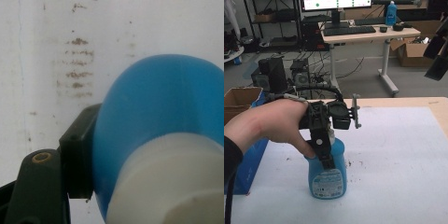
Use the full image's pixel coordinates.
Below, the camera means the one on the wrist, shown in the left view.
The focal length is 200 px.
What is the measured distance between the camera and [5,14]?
0.223 m

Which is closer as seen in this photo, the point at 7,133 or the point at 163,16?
the point at 163,16

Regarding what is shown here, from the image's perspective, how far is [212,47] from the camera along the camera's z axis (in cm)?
19.8

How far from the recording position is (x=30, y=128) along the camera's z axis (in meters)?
0.246

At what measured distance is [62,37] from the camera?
0.718 ft

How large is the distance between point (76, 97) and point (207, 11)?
0.164 m

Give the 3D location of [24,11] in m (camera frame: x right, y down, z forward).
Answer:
(-0.087, -0.102, 0.219)

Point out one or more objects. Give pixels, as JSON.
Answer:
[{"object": "blue bottle", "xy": [171, 102]}]

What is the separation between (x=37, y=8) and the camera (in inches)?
8.53

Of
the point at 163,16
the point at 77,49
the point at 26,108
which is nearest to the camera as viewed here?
the point at 163,16

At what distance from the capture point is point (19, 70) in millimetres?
233

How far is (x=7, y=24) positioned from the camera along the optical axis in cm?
22.5

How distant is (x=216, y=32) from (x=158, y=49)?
0.206 feet

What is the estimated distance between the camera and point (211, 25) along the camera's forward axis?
0.194 meters

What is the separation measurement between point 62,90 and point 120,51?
0.076 m

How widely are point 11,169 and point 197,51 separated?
0.253m

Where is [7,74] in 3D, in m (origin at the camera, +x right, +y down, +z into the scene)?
(-0.112, -0.041, 0.236)

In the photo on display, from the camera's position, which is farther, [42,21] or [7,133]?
[7,133]
